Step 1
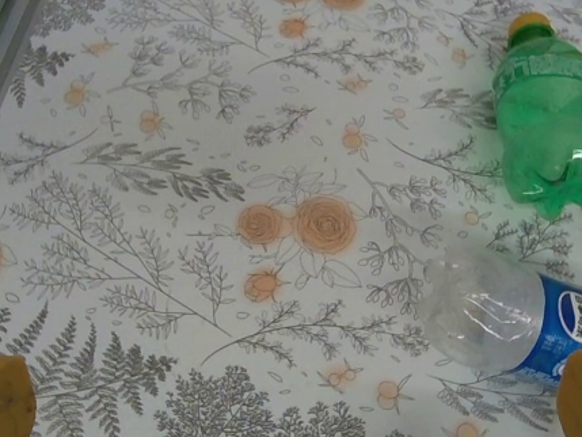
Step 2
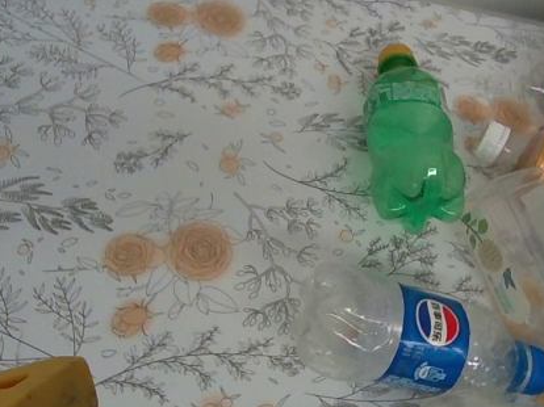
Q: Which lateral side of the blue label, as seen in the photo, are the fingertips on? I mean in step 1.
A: left
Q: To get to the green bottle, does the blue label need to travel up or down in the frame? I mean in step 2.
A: up
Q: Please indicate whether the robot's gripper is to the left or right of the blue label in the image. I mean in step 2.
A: left
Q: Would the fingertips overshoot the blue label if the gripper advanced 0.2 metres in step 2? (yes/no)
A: yes
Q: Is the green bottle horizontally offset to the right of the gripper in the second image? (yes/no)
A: yes
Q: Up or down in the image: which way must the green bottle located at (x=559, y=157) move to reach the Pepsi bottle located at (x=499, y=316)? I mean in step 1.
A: down
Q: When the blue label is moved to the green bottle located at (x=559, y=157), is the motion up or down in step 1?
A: up
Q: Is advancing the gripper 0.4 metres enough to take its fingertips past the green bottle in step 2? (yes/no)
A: yes
